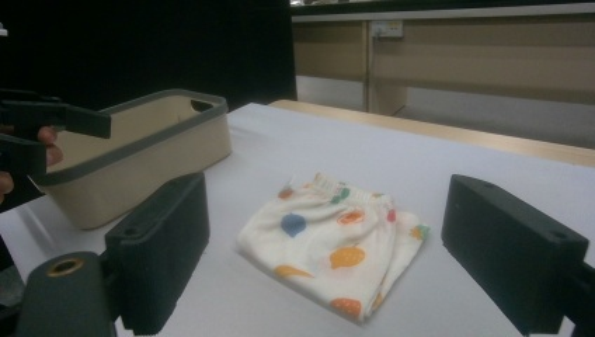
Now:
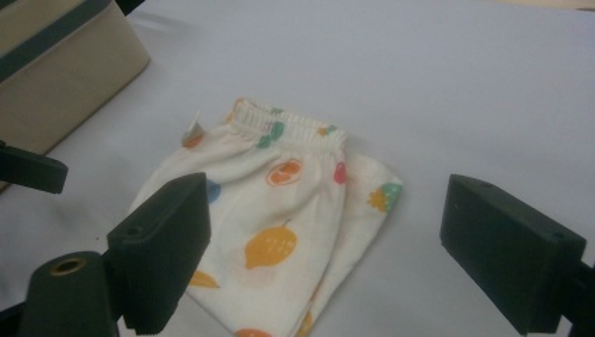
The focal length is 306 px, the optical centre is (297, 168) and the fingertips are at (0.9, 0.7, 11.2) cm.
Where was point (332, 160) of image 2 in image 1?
[385, 209]
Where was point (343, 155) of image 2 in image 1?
[392, 206]
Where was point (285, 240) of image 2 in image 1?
[357, 253]
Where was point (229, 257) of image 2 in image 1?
[318, 262]
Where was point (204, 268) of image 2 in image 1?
[299, 268]
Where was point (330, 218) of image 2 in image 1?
[387, 241]
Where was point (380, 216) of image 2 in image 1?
[418, 242]
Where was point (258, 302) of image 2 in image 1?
[345, 285]
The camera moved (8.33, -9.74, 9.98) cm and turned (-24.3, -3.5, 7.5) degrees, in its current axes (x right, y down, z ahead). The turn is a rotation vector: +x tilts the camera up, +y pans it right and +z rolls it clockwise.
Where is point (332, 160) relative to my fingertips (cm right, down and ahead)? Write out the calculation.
Same point in image 1: (385, 209)
Lens distortion: small
Without the rotation = (385, 209) rotated by (24.3, 3.5, -7.5) degrees = (406, 62)
Disparity in y = 62 - 160 = -98 px
Pixels from centre = 62 - 168 = -106 px
Depth = (focal length × move down - pixels from centre × move ahead) / disparity = (306 × (-9.74) - (-106) × 9.98) / (-98) = (-2980.44 - (-1057.88)) / (-98) = -1922.56 / (-98) = 19.6 cm
Right of the camera = (x - centre x) × depth / focal length = (332 - 297) × 19.6 / 306 = 2.2 cm
Down from the camera = (y - centre y) × depth / focal length = (160 - 168) × 19.6 / 306 = -0.5 cm
Offset = (right, down, depth) - fingertips = (2.2, -0.5, 19.6) - (0.9, 0.7, 11.2) = (1.3, -1.2, 8.4) cm
Is that point where the fingertips would close? no
